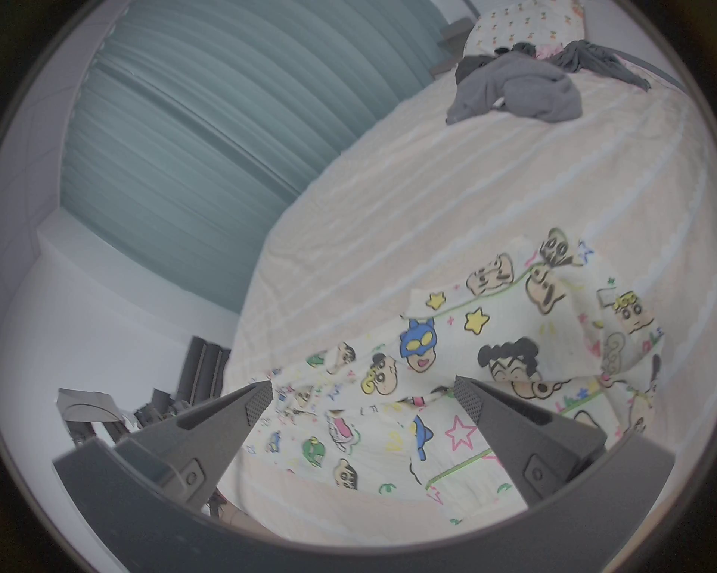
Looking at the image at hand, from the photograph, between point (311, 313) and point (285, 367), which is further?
point (311, 313)

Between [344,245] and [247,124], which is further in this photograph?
[247,124]

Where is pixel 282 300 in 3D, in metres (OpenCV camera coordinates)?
(-0.218, 0.037, 0.540)

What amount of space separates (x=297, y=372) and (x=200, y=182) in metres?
1.653

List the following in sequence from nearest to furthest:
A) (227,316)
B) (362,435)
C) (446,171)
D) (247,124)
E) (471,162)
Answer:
(362,435) < (471,162) < (446,171) < (247,124) < (227,316)

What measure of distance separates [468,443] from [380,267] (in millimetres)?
259

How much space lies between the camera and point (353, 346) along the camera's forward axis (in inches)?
10.62

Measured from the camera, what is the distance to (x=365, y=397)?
0.191 metres

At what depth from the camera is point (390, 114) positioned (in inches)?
32.13

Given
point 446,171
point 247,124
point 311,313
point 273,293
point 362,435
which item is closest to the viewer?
point 362,435

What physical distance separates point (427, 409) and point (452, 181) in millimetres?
331

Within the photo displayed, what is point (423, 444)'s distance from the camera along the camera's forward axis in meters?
0.125

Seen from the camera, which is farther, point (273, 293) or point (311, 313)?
point (273, 293)

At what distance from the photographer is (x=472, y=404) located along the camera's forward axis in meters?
0.072

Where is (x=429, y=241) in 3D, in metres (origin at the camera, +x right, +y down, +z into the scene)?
(0.102, -0.065, 0.265)

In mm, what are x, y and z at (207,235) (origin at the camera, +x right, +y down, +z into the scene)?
(-1347, -458, 1422)

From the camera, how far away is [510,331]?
0.122 meters

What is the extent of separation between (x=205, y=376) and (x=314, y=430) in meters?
2.037

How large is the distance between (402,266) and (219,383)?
2193 mm

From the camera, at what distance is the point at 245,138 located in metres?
0.988

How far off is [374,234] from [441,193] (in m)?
0.145

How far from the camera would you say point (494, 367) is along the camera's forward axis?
121 millimetres

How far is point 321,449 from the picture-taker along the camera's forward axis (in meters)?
0.206
